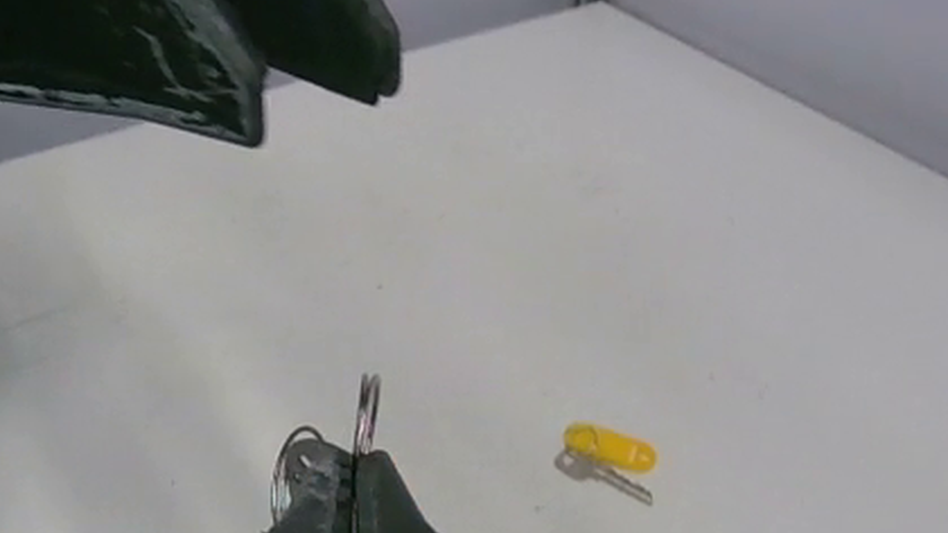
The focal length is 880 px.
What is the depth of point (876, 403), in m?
0.49
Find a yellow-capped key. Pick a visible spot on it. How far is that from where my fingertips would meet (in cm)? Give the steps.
Where the fingertips would meet: at (355, 471), depth ≈ 14.9 cm
Yellow-capped key: at (615, 450), depth ≈ 46.3 cm
Ahead = object depth - fingertip depth = 46.3 - 14.9 = 31.4 cm
Right of the fingertips ≈ 13.3 cm
Down from the fingertips ≈ 2.6 cm
Total distance = √(ahead² + right² + down²) = √(31.4² + 13.3² + 2.6²) = 34.2 cm
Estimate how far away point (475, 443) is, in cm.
47.2
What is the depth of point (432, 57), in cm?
81.2
